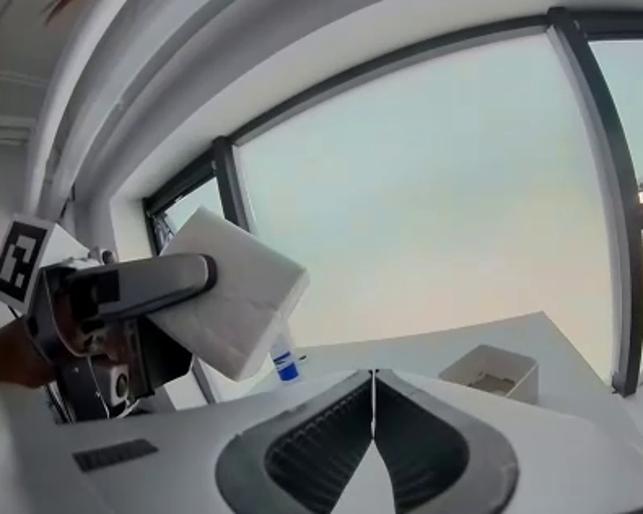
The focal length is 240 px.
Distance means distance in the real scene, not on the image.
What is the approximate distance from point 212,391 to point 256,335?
198.1 centimetres

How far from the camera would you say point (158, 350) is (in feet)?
0.638

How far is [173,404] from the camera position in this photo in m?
1.473

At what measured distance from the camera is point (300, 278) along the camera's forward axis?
0.553ft

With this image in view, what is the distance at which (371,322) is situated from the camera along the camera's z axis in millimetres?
1088

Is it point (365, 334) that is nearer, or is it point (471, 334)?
point (471, 334)

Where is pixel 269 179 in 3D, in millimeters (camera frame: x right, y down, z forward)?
(-270, -388, 1239)

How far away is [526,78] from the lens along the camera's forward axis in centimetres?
63.0

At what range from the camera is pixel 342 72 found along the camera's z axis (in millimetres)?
913

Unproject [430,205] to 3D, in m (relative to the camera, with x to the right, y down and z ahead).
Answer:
(0.426, -0.207, 0.897)

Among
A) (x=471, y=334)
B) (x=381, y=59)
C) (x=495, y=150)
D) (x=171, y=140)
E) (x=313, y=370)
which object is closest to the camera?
(x=471, y=334)

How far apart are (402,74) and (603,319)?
4.507 ft

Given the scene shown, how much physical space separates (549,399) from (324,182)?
107.3cm

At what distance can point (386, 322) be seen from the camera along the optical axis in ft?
3.460

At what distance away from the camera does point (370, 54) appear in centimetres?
81.3

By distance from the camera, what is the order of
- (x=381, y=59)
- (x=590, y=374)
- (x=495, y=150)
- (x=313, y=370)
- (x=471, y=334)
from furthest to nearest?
1. (x=381, y=59)
2. (x=495, y=150)
3. (x=313, y=370)
4. (x=471, y=334)
5. (x=590, y=374)

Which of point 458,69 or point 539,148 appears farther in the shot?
point 458,69

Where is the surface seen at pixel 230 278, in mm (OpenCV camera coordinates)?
(-61, 14, 164)

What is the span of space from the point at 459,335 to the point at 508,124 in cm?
82.7

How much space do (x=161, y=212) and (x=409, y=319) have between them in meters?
1.738

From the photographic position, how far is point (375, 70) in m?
0.863

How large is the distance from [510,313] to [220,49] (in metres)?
1.623
